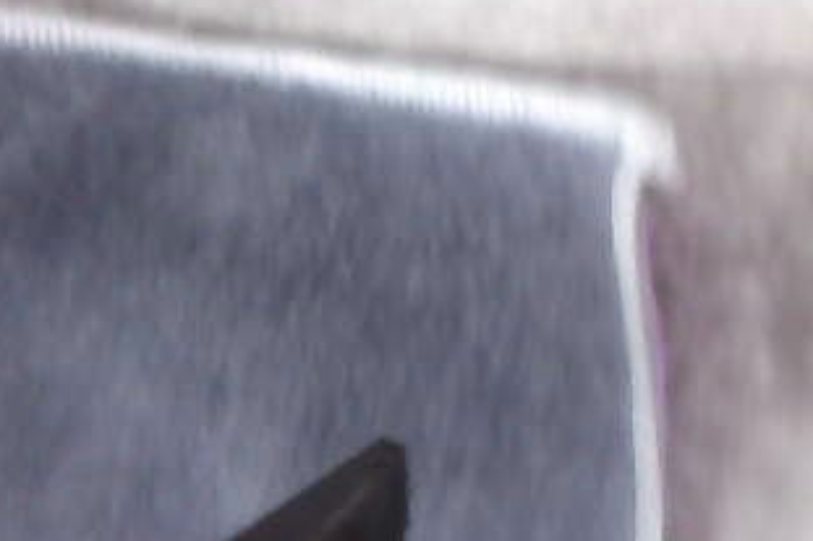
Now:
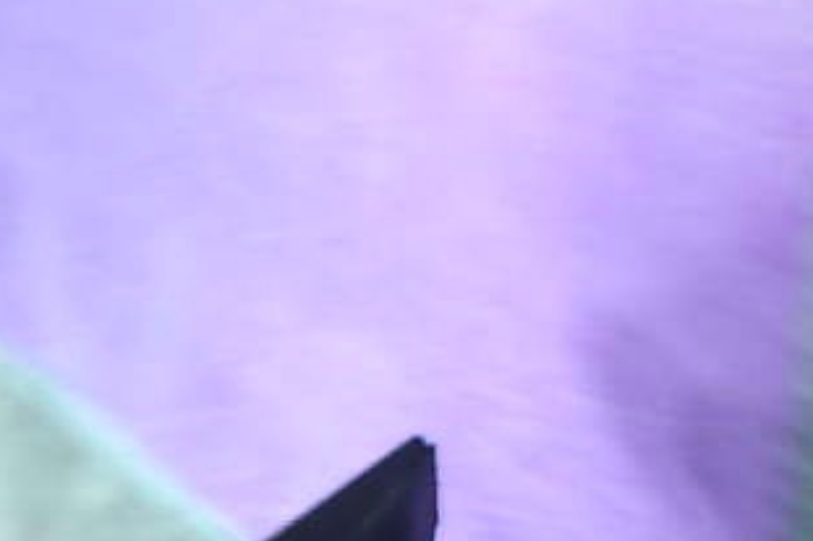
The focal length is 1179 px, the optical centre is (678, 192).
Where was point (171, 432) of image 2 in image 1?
out of view
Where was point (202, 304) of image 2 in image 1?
out of view
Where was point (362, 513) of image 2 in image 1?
on the gripper
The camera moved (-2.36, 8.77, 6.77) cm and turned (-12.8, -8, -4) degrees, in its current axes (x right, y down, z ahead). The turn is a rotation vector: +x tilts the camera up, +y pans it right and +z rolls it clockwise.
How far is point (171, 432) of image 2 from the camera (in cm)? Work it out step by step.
Match in image 1: out of view, so can't triangulate
Estimated depth: about 20.4 cm
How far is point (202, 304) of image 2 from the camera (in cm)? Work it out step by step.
Match in image 1: out of view, so can't triangulate
Estimated depth: about 19.7 cm
